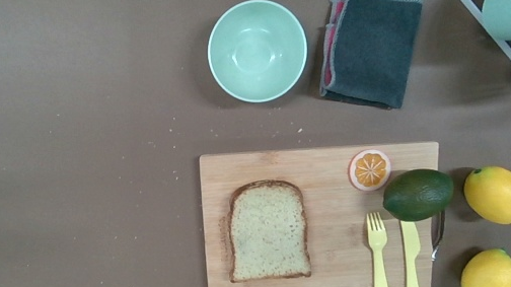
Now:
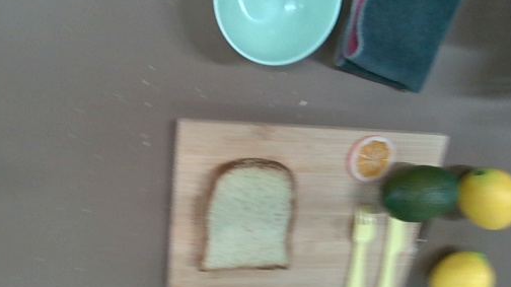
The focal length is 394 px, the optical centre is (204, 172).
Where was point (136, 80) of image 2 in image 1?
[163, 129]
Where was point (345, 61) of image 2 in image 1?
[326, 91]
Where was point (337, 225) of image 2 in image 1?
[351, 233]
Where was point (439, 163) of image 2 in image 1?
[434, 167]
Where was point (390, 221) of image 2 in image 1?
[403, 225]
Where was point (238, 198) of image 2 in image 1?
[257, 215]
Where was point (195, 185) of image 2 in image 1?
[219, 207]
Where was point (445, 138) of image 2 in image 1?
[434, 144]
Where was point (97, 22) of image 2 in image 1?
[131, 91]
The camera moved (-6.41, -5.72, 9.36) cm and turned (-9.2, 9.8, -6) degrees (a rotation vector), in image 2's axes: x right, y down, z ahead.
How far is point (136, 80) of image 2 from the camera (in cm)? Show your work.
In image 1: (163, 129)
Lens distortion: small
Corrected for the turn = (163, 129) rotated by (9.2, -9.8, 6) degrees = (99, 53)
Parallax in x = 99 − 136 = -37 px
Pixels from centre = 99 − 204 = -105 px
Depth = (focal length × move right − pixels from centre × move ahead) ÷ parallax = (394 × (-6.41) − (-105) × 9.36) ÷ (-37) = (-2525.54 − (-982.8)) ÷ (-37) = -1542.74 ÷ (-37) = 41.7 cm
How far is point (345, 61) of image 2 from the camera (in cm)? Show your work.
In image 1: (326, 91)
Lens distortion: small
Corrected for the turn = (326, 91) rotated by (9.2, -9.8, 6) degrees = (270, 37)
Parallax in x = 270 − 345 = -75 px
Pixels from centre = 270 − 204 = 66 px
Depth = (focal length × move right − pixels from centre × move ahead) ÷ parallax = (394 × (-6.41) − 66 × 9.36) ÷ (-75) = (-2525.54 − 617.76) ÷ (-75) = -3143.3 ÷ (-75) = 41.9 cm
